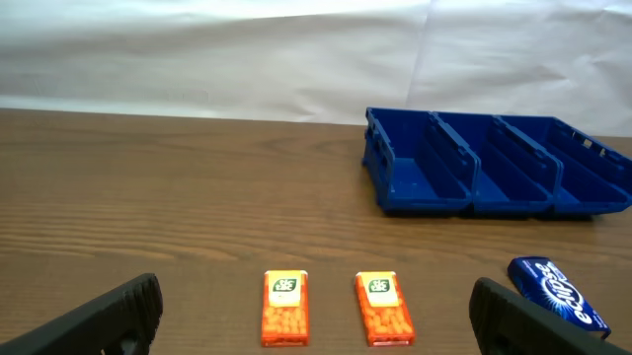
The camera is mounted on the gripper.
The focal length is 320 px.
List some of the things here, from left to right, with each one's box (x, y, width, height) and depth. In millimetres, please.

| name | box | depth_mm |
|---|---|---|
| orange tic tac box | [262, 270, 47, 77] | 248 |
| orange tic tac box | [356, 271, 59, 75] | 264 |
| blue plastic bin | [362, 107, 117, 105] | 491 |
| blue plastic bin | [437, 112, 124, 102] | 415 |
| blue plastic bin | [502, 115, 130, 100] | 399 |
| blue gum pack | [508, 256, 103, 83] | 282 |

